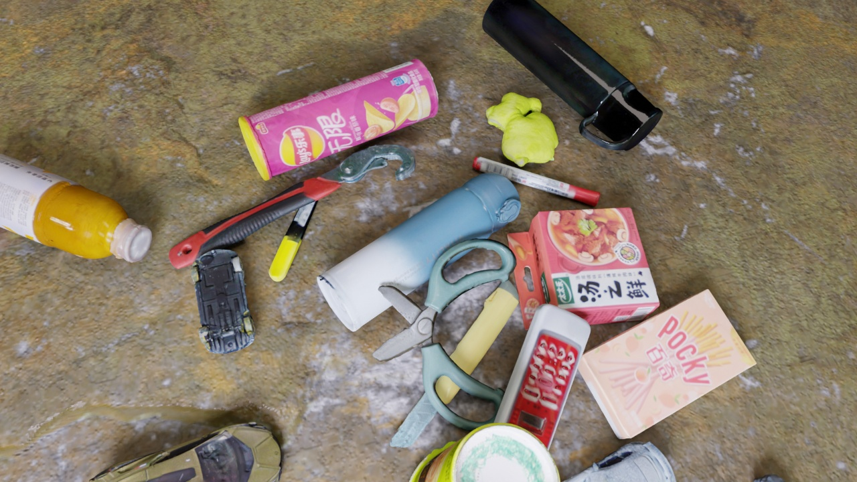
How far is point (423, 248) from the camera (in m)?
0.580
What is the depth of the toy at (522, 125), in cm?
71.6
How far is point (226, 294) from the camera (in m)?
0.576
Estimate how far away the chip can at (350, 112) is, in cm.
68.0
